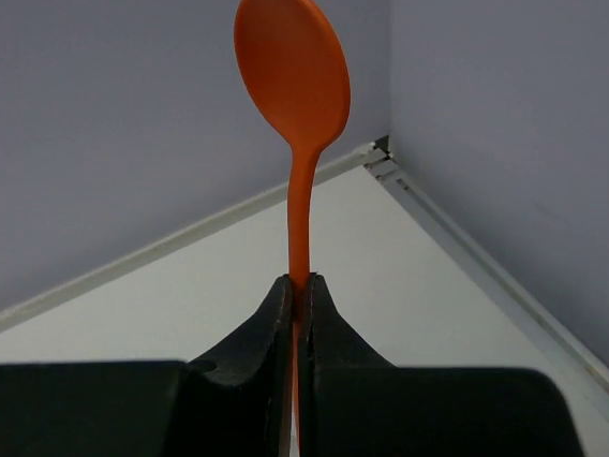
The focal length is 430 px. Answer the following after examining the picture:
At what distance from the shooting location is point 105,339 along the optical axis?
1.505 ft

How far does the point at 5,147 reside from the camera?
15.47 inches

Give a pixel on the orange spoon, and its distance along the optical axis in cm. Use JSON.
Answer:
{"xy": [293, 75], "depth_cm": 11.6}

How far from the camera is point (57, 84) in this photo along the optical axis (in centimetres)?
37.9

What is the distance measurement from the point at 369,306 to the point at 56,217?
0.35m

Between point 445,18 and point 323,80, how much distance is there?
36.5 cm

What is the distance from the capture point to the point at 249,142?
519 millimetres

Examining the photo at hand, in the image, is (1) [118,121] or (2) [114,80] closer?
(2) [114,80]

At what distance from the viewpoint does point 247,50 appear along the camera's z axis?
12.0cm

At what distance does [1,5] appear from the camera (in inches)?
12.83

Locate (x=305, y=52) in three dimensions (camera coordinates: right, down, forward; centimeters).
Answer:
(0.0, -4.6, 11.1)

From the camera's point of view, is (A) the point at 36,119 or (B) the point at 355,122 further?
(B) the point at 355,122

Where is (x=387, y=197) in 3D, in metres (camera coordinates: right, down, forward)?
(0.106, -0.039, 0.539)

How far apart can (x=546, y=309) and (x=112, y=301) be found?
0.48 m

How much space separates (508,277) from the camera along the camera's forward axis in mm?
459

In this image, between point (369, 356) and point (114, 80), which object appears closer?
point (369, 356)

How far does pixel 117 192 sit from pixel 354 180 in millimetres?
291

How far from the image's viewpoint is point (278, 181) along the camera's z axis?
0.58 metres
